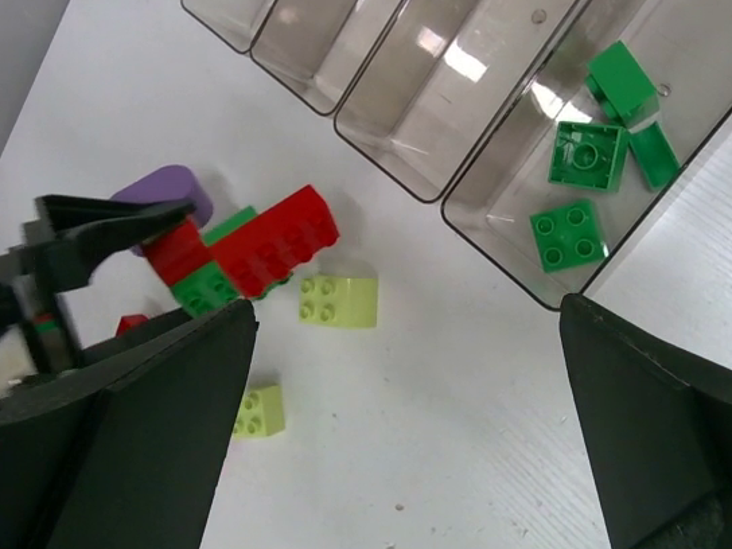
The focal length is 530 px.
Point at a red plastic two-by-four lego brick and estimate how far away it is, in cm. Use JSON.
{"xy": [259, 254], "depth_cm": 29.2}
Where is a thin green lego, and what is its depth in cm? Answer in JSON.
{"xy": [334, 302], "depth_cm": 33.4}
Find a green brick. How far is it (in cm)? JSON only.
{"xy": [567, 232], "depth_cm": 27.0}
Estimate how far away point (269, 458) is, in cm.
37.5
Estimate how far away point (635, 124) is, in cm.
26.6
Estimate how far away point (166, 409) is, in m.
0.10
